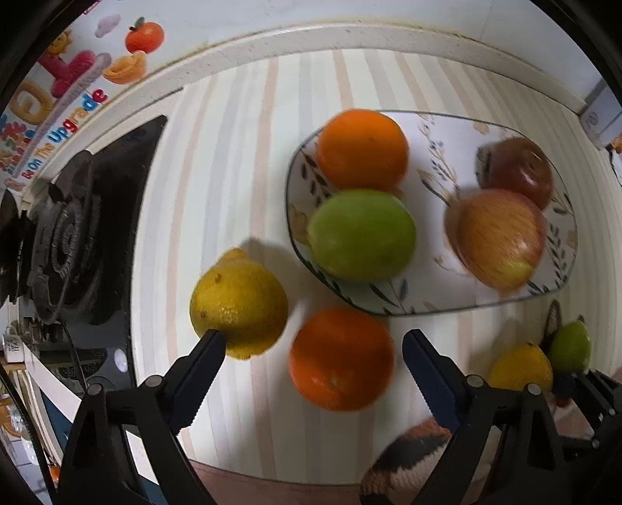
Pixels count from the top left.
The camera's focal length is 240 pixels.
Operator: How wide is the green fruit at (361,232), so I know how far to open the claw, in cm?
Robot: approx. 5.8 centimeters
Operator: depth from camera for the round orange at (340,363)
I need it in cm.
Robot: approx. 11.2 centimeters
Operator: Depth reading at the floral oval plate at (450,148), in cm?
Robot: approx. 16.5 centimeters
